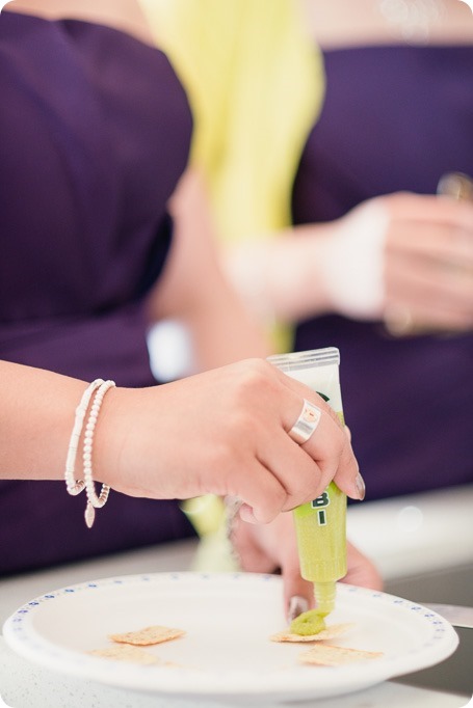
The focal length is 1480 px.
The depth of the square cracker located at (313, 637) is 31.1 inches.
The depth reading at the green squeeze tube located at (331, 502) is 31.3 inches.
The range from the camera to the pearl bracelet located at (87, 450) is 30.1 inches.
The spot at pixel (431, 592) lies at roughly 39.7 inches from the camera.
